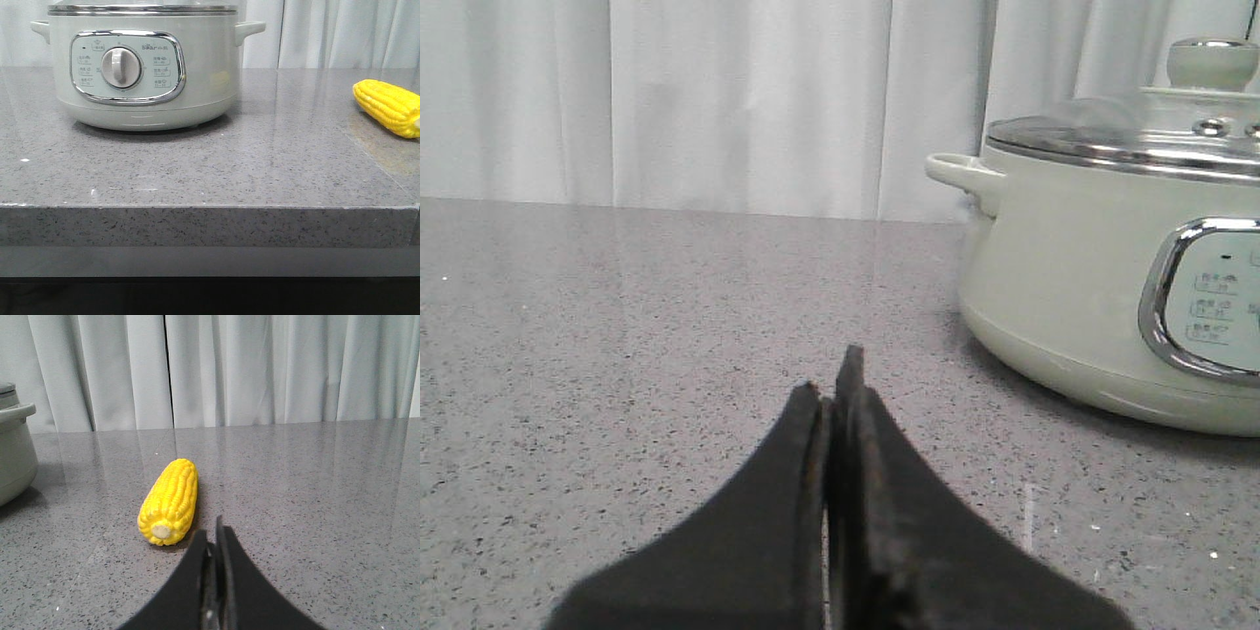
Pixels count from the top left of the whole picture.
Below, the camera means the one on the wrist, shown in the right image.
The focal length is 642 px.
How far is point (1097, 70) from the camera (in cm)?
73.3
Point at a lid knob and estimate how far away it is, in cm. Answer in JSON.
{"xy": [1210, 60], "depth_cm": 35.0}
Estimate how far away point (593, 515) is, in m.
0.25
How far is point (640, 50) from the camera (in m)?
0.72
